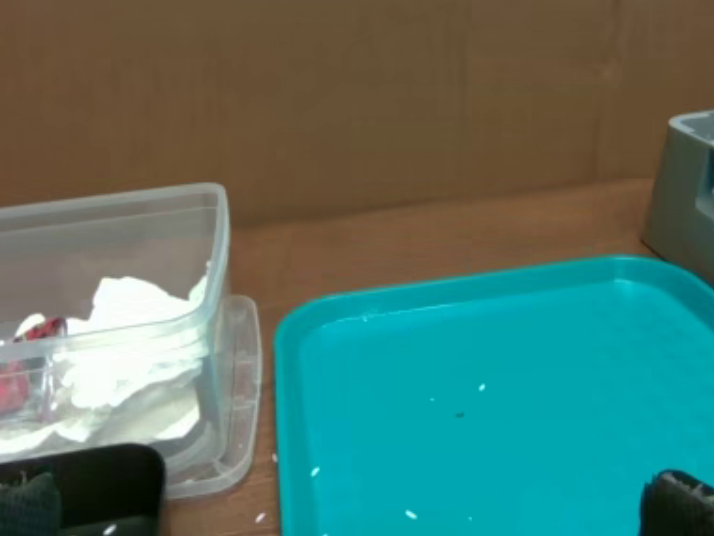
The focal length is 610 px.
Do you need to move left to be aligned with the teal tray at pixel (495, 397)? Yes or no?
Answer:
no
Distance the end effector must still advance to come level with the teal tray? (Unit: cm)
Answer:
The teal tray is 22.5 cm ahead.
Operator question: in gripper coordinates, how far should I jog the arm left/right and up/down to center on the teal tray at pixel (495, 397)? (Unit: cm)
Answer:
It's 8.5 cm to the right and 15.1 cm down.
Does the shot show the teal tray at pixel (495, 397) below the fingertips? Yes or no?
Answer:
No.
